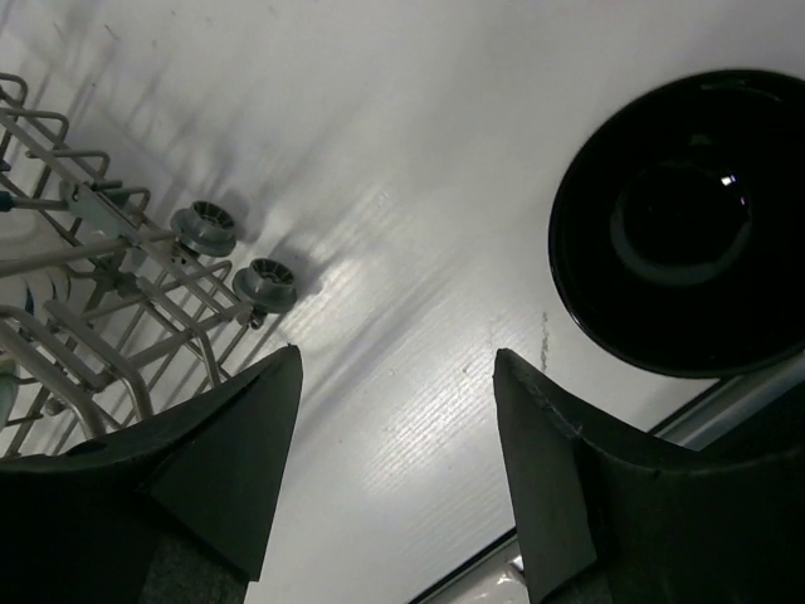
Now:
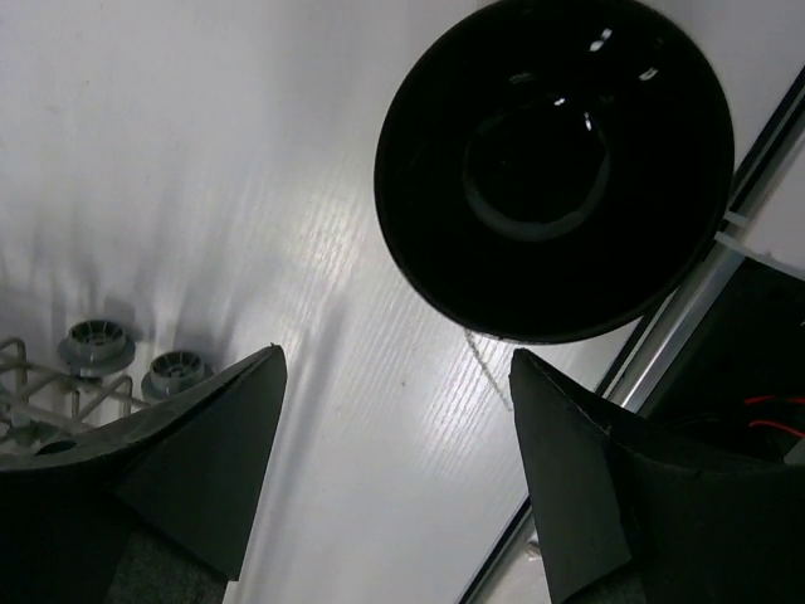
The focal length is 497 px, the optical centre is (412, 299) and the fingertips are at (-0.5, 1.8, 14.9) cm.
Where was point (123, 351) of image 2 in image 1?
[227, 242]
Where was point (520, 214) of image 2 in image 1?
[652, 255]
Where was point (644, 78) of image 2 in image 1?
out of view
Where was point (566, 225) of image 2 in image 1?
[694, 277]
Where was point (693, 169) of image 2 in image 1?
out of view
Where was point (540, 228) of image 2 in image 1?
[666, 272]
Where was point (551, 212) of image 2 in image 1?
[679, 261]
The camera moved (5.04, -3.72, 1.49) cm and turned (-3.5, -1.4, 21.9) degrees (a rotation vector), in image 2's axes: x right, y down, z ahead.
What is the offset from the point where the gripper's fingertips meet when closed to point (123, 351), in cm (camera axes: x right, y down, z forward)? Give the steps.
Same point in image 1: (227, 242)
Lens distortion: small
Without the rotation = (227, 242) rotated by (3.5, 1.4, -21.9) degrees = (226, 283)
Disparity in x = 226 − 123 = 103 px
Pixels from centre = 226 − 412 = -186 px
Depth = (focal length × move right − pixels from centre × move ahead) ÷ disparity = (497 × 5.04 − (-186) × 1.49) ÷ 103 = (2504.88 − (-277.14)) ÷ 103 = 2782.02 ÷ 103 = 27.0 cm
Right of the camera ≈ -15.9 cm
Down from the camera ≈ 2.9 cm
From the fingertips = (right, down, depth) − fingertips = (-15.9, 2.9, 27.0) − (-0.5, 1.8, 14.9) = (-15.4, 1.1, 12.1) cm
Between the fingers? no
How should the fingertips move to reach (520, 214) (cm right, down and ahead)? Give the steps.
Same point in image 1: (652, 255)
Lens distortion: small
Without the rotation = (652, 255) rotated by (3.5, 1.4, -21.9) degrees = (630, 133)
Disparity in x = 630 − 520 = 110 px
Pixels from centre = 630 − 412 = 218 px
Depth = (focal length × move right − pixels from centre × move ahead) ÷ disparity = (497 × 5.04 − 218 × 1.49) ÷ 110 = (2504.88 − 324.82) ÷ 110 = 2180.06 ÷ 110 = 19.8 cm
Right of the camera = (x − centre x) × depth ÷ focal length = (520 − 412) × 19.8 ÷ 497 = 4.3 cm
Down from the camera = (y − centre y) × depth ÷ focal length = (214 − 299) × 19.8 ÷ 497 = -3.4 cm
From the fingertips = (right, down, depth) − fingertips = (4.3, -3.4, 19.8) − (-0.5, 1.8, 14.9) = (4.8, -5.2, 4.9) cm
Between the fingers? no
